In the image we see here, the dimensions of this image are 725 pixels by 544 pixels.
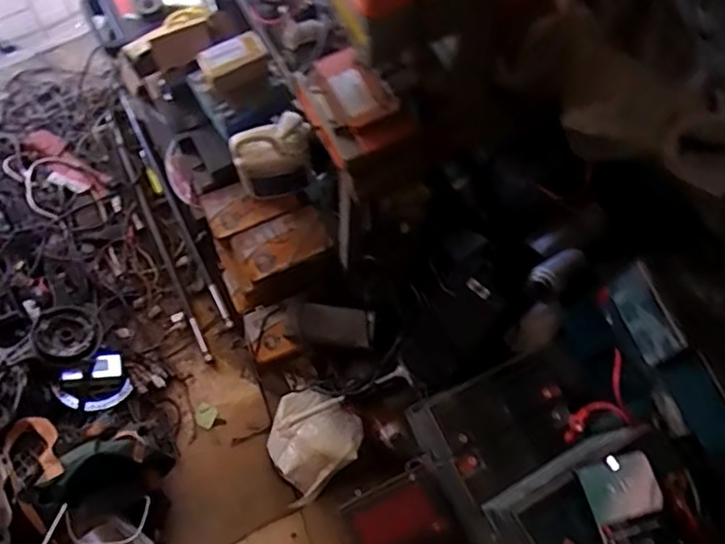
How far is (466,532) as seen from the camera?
913 mm

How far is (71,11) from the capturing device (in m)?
1.748

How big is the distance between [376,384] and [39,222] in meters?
0.772

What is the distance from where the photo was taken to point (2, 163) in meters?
1.318

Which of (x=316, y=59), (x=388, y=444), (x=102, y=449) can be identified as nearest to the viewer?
(x=316, y=59)

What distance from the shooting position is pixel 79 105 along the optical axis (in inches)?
54.12

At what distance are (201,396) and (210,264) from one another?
0.272 m

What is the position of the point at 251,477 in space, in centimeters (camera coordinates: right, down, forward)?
(-21.2, 39.2, 118.7)

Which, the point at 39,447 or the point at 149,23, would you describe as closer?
the point at 39,447

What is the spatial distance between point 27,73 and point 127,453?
91.9cm

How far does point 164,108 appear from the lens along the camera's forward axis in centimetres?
119.4

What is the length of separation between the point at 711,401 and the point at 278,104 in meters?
0.817

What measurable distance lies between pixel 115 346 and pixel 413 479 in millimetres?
675

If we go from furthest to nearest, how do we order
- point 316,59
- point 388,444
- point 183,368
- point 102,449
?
point 183,368, point 388,444, point 102,449, point 316,59

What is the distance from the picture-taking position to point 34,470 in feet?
3.382

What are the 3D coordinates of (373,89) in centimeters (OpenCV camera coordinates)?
(1.4, -23.3, 79.6)

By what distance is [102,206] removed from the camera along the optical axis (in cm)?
131.1

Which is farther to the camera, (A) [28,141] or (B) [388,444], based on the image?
(A) [28,141]

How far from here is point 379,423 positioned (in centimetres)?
116.0

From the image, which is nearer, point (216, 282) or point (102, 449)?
point (102, 449)

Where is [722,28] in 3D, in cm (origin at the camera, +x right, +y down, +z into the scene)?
(42.7, -28.9, 73.9)

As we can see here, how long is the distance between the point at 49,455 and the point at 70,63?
0.887 m

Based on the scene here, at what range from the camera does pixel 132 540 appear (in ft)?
3.330
